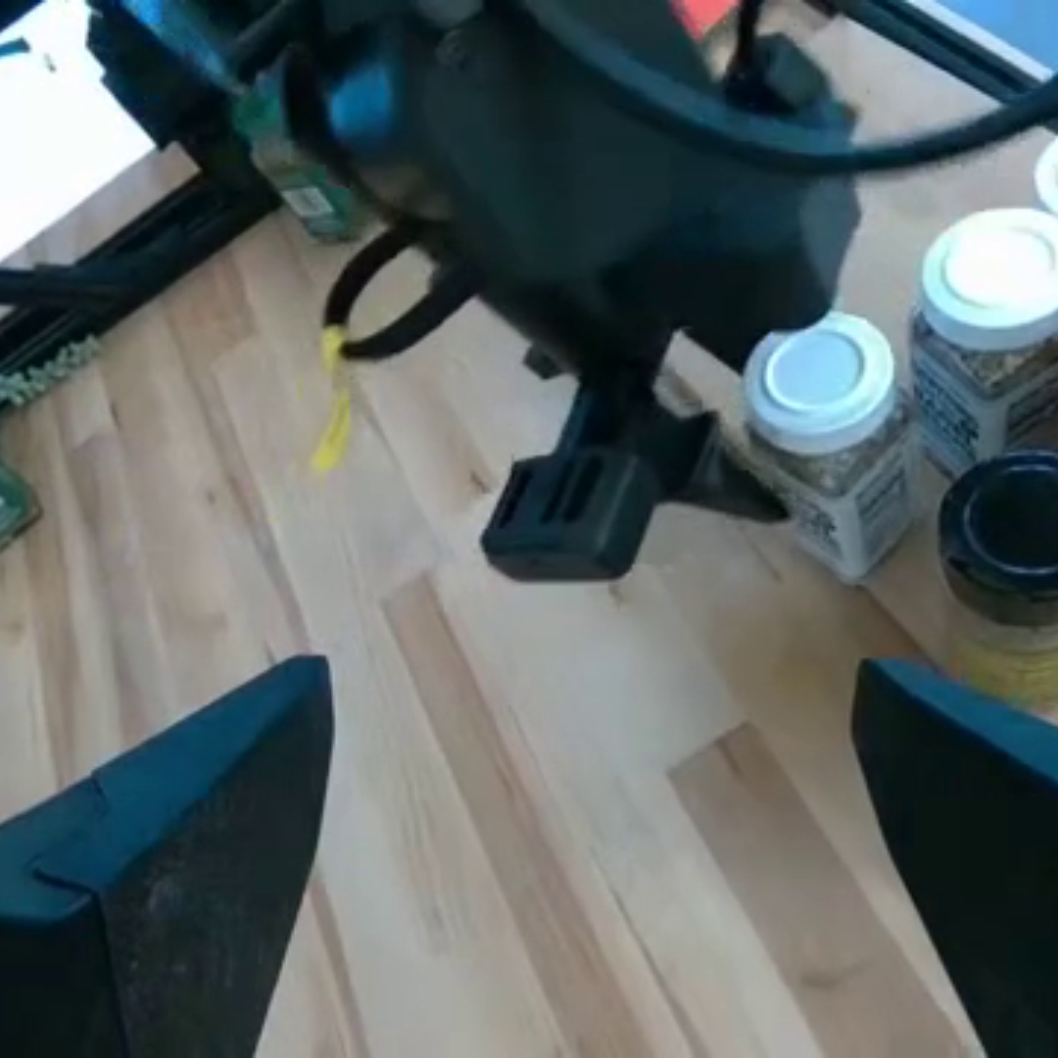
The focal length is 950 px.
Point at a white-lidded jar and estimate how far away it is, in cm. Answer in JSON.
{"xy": [827, 409], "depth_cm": 28.3}
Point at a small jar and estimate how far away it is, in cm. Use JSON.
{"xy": [1030, 524], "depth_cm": 24.7}
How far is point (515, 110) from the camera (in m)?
0.178
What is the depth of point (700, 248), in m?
0.244
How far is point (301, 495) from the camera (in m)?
0.568
